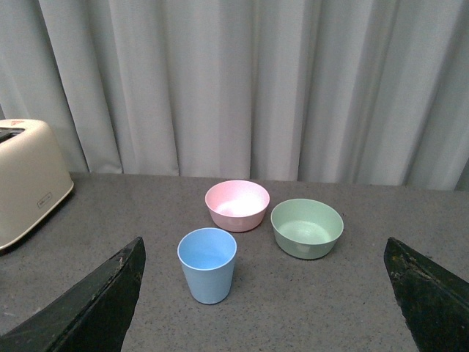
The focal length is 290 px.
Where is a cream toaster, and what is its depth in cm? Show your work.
Pixel: (37, 181)
Endpoints: (36, 120), (36, 224)
Size in pixels = 224 - 120 = 104 px
True size ≈ 19.5 cm
Distance from the camera = focal length * true size / size in pixels = 290 * 19.5 / 104 = 54.4 cm
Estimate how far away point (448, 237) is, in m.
0.516
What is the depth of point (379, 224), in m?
0.546
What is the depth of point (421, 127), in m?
0.607
